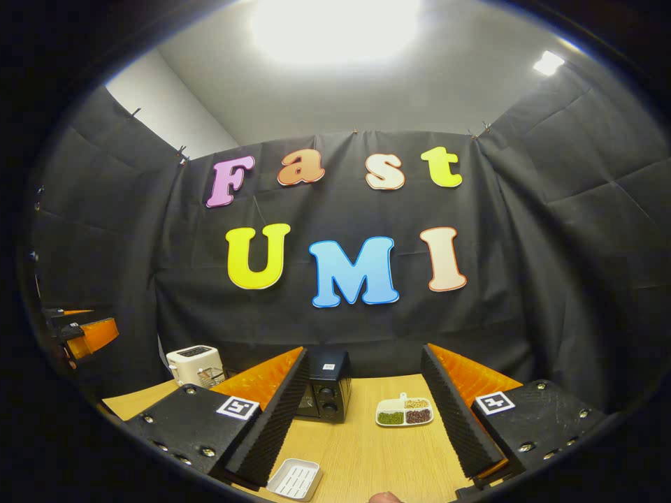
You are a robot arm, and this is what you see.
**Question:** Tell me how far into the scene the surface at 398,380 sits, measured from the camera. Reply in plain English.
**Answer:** From where the picture was taken, the surface at 398,380 is about 66.7 cm away.

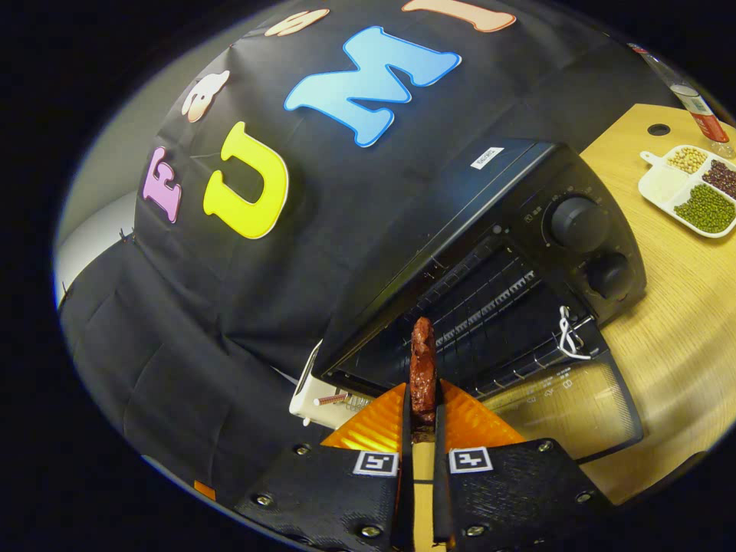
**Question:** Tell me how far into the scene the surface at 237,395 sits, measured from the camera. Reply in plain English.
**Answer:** From where the picture was taken, the surface at 237,395 is about 92.6 cm away.

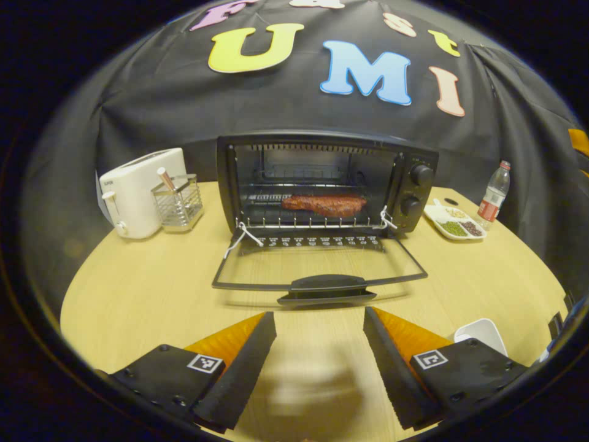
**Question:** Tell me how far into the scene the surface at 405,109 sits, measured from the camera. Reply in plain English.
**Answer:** From where the picture was taken, the surface at 405,109 is about 53.7 cm away.

